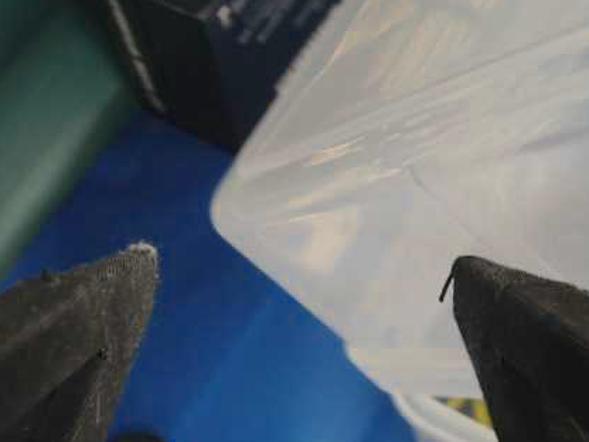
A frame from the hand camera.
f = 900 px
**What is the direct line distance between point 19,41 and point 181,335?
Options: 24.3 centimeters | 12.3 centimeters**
12.3 centimeters

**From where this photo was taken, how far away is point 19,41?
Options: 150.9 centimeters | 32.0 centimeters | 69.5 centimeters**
32.0 centimeters

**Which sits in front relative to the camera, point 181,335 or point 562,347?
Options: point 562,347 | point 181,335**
point 562,347

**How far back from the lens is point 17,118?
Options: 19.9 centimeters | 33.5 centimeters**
33.5 centimeters

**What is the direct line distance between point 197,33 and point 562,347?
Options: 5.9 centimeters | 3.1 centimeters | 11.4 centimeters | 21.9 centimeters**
21.9 centimeters

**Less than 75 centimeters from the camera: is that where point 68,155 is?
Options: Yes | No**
Yes

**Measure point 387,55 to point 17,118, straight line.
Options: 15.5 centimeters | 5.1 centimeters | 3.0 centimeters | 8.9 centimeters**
15.5 centimeters

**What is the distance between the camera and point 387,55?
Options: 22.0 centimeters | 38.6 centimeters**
38.6 centimeters

